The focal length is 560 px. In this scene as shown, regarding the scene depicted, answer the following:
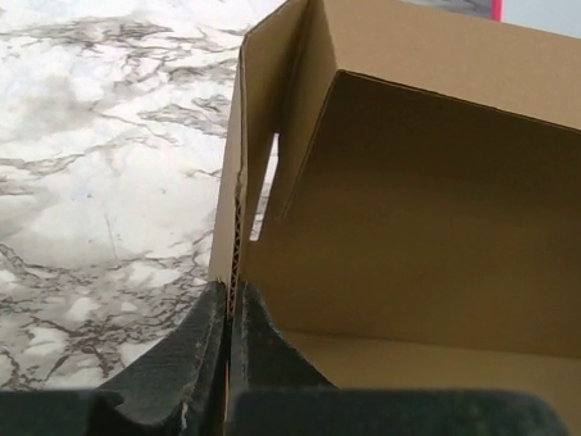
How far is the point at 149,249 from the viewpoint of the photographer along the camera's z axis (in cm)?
31.2

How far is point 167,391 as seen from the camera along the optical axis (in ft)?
0.251

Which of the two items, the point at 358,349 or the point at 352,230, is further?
the point at 358,349

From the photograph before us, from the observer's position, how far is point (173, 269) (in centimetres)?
30.8

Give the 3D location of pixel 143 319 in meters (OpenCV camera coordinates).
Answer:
(-0.077, 0.053, 0.286)

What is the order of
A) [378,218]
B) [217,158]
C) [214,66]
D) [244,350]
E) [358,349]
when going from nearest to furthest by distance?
[244,350] < [378,218] < [358,349] < [217,158] < [214,66]

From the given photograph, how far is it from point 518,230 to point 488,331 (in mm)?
75

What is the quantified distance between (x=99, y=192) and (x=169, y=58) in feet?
0.454

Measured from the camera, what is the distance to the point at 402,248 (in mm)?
248

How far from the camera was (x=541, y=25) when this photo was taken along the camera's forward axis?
1.449ft

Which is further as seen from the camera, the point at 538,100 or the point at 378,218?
the point at 378,218

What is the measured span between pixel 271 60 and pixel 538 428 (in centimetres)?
16.9

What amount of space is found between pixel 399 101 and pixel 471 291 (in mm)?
117

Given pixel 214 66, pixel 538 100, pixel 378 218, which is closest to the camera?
pixel 538 100

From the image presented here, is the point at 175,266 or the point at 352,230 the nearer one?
the point at 352,230

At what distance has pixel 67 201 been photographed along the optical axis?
31.5cm

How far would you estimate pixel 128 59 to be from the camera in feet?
1.309

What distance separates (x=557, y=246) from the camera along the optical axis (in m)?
0.250

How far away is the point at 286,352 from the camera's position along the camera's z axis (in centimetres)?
9.5

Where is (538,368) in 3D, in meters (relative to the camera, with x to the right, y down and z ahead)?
(0.134, 0.082, 0.307)

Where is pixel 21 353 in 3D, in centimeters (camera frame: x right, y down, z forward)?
(-13.0, 6.5, 25.9)

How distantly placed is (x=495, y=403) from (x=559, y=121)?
0.152 metres
